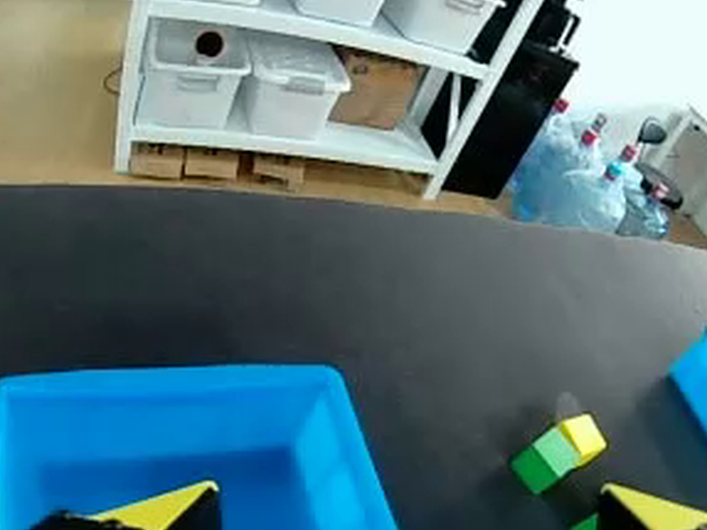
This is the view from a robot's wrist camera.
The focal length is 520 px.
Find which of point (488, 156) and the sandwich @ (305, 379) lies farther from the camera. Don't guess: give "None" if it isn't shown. None
Locate any cubes with one point. Don't guess: give "None" if it isn't shown. (557, 449)
Identify the one closer to the camera: point (314, 60) or point (535, 294). point (535, 294)
